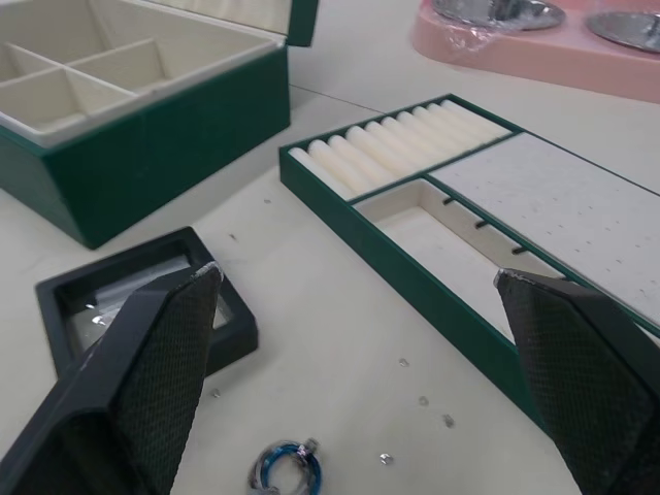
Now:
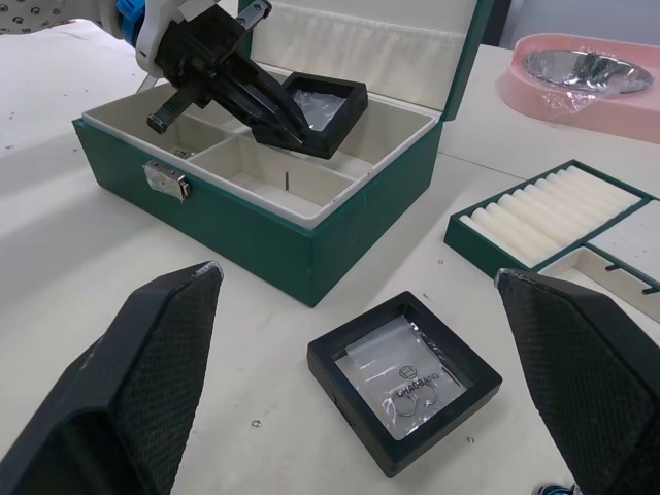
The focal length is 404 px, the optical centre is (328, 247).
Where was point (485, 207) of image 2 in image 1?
[326, 140]
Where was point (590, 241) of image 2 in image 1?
[431, 173]
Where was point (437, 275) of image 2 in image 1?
[256, 215]
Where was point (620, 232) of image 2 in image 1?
[470, 164]
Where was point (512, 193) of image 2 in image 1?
[363, 126]
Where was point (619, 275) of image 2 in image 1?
[454, 209]
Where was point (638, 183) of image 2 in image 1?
[529, 122]
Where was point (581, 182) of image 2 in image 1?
[450, 115]
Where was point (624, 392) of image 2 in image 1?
on the gripper
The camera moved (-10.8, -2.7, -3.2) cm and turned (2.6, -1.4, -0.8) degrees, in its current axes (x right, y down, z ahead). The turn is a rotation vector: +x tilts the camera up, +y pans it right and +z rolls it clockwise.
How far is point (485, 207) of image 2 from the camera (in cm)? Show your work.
Match in image 1: (326, 140)
Lens distortion: small
Without the rotation = (326, 140) rotated by (-2.6, 1.4, 0.8) degrees = (337, 159)
Parallax in x = 337 - 485 = -148 px
Pixels from centre = 337 - 328 = 9 px
Depth = (focal length * move right - pixels from centre * move ahead) / parallax = (404 * (-10.8) - 9 * (-3.2)) / (-148) = (-4363.2 - (-28.8)) / (-148) = -4334.4 / (-148) = 29.3 cm
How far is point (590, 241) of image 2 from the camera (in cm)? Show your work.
Match in image 1: (431, 173)
Lens distortion: small
Without the rotation = (431, 173) rotated by (-2.6, 1.4, 0.8) degrees = (442, 193)
Parallax in x = 442 - 590 = -148 px
Pixels from centre = 442 - 328 = 114 px
Depth = (focal length * move right - pixels from centre * move ahead) / parallax = (404 * (-10.8) - 114 * (-3.2)) / (-148) = (-4363.2 - (-364.8)) / (-148) = -3998.4 / (-148) = 27.0 cm
